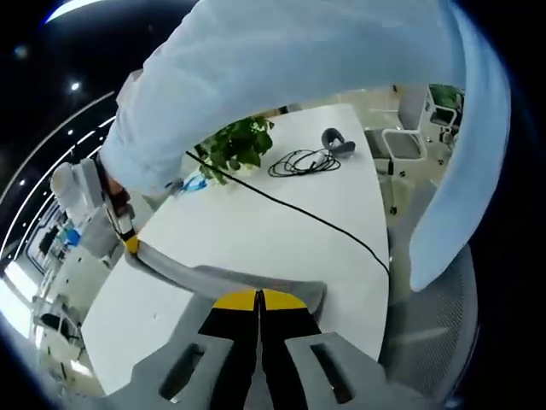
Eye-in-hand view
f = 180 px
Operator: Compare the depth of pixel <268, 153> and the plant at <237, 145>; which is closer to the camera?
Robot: Closer: the plant at <237, 145>
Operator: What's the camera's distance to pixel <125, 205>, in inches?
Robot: Maybe 8.6in.
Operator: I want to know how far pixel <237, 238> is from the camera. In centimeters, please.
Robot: Close to 56.8cm.
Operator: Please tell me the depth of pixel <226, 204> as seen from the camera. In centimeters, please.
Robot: About 74.6cm from the camera.
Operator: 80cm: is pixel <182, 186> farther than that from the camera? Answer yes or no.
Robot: yes
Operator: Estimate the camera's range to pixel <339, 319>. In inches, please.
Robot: Around 11.3in.
